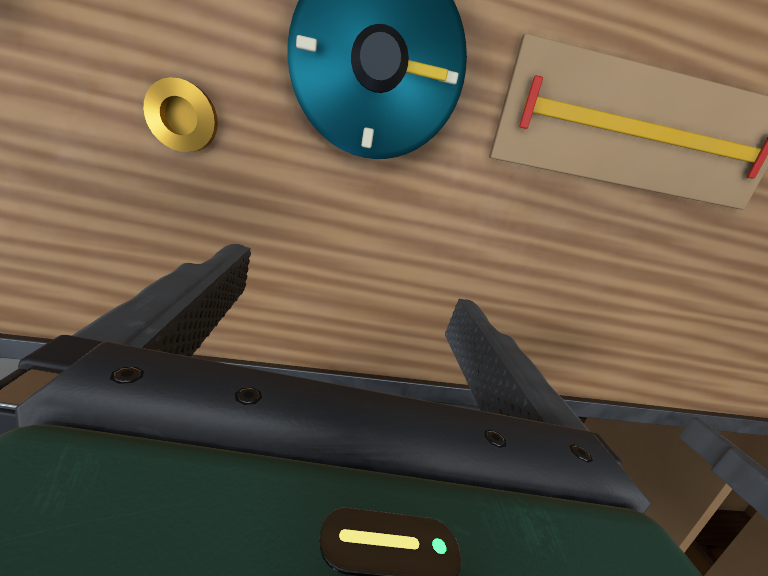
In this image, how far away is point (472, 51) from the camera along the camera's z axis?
357 mm

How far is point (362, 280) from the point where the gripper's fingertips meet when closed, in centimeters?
25.7

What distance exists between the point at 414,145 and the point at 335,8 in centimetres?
13.4

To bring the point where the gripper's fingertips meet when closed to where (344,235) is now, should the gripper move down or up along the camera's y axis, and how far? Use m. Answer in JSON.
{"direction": "up", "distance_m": 0.067}

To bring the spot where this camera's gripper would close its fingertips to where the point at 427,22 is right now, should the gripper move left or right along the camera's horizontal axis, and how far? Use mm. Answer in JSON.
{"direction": "right", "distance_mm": 55}

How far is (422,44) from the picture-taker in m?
0.318

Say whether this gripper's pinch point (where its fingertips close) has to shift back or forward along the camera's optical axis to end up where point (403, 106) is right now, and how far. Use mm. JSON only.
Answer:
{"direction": "forward", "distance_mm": 151}

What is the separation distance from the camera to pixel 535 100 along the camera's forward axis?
1.190ft

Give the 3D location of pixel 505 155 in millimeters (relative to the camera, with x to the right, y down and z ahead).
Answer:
(137, -149, 389)

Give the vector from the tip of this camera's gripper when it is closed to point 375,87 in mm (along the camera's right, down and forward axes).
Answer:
(8, -186, 131)

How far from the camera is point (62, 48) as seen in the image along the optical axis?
0.331 metres

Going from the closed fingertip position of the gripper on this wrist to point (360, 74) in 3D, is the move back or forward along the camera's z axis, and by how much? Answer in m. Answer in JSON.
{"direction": "forward", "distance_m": 0.125}

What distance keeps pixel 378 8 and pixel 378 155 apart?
0.121 metres

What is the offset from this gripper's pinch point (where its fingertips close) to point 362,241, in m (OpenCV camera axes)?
(-0.011, -0.060, 0.238)

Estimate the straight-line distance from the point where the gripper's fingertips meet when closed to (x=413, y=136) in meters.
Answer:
0.232

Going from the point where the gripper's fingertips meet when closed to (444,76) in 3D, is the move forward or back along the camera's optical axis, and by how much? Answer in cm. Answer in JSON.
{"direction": "forward", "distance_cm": 13.6}

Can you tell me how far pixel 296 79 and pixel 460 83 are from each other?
0.157m

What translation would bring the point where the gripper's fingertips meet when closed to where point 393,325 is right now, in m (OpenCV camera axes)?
(0.029, 0.047, 0.284)

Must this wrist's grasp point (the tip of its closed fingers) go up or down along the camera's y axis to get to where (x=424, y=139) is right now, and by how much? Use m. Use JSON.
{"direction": "up", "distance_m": 0.155}

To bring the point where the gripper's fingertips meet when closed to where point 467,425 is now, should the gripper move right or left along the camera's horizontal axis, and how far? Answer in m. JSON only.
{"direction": "right", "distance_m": 0.033}
